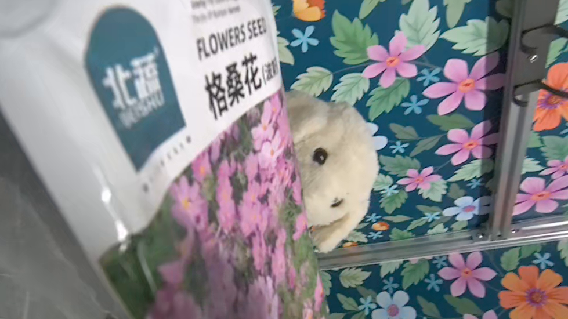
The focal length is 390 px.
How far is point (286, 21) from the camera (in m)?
0.435
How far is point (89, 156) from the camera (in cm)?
6.1
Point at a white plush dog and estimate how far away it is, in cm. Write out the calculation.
Position in the image: (337, 156)
Edges: (326, 102), (349, 231)
Size in the image = sqrt((349 - 326)**2 + (231 - 102)**2) = 131 px
Physical size ~ 12.4 cm
Depth = focal length * physical size / size in the image = 390 * 12.4 / 131 = 36.9 cm
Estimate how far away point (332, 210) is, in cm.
37.6
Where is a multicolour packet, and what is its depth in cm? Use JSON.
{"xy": [112, 21], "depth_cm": 6.9}
